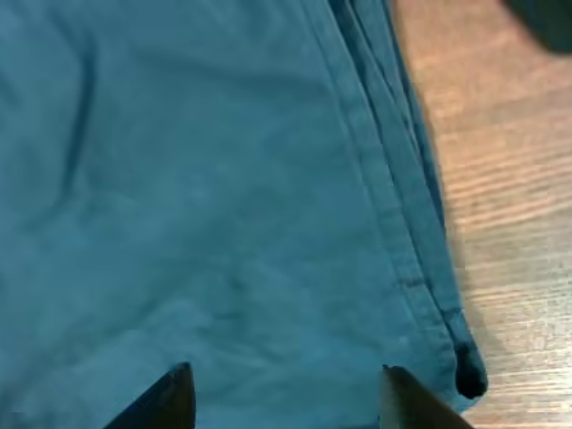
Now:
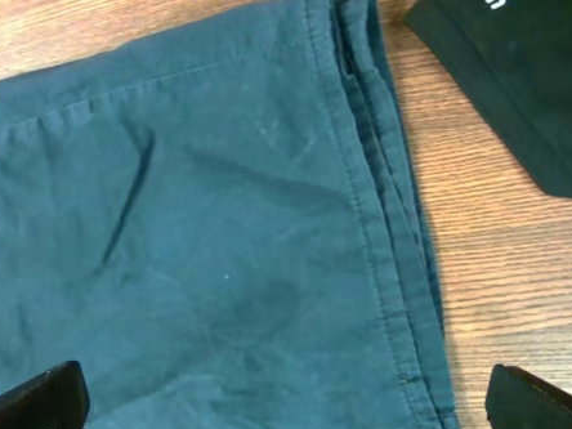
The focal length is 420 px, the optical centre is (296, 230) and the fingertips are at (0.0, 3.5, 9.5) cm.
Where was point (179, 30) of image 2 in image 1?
out of view
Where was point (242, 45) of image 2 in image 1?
out of view
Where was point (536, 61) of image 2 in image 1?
out of view
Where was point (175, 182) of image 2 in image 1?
[128, 89]
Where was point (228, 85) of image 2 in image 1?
out of view
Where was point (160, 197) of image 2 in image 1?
[114, 109]
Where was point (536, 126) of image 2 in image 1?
out of view
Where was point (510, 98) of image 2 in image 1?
out of view
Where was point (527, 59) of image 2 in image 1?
out of view
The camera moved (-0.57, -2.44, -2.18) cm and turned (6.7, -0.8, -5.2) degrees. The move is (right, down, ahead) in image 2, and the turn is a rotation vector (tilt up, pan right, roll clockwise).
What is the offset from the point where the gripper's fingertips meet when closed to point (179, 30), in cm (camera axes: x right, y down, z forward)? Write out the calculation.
Same point in image 1: out of view, so can't triangulate
Estimated depth ≈ 22.4 cm
Right of the camera = (x - centre x) · depth / focal length = (179 - 296) · 22.4 / 420 = -6.2 cm
Down from the camera = (y - centre y) · depth / focal length = (30 - 230) · 22.4 / 420 = -10.7 cm
From the fingertips = (right, down, depth) - fingertips = (-6.2, -10.7, 22.4) - (0.0, 3.5, 9.5) = (-6.2, -14.2, 12.9) cm
Is that point where the fingertips would close? no
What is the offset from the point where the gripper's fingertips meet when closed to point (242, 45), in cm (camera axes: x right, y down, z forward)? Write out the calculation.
Same point in image 1: out of view, so can't triangulate
Estimated depth ≈ 21.8 cm
Right of the camera = (x - centre x) · depth / focal length = (242 - 296) · 21.8 / 420 = -2.8 cm
Down from the camera = (y - centre y) · depth / focal length = (45 - 230) · 21.8 / 420 = -9.6 cm
From the fingertips = (right, down, depth) - fingertips = (-2.8, -9.6, 21.8) - (0.0, 3.5, 9.5) = (-2.8, -13.1, 12.3) cm
Is that point where the fingertips would close? no
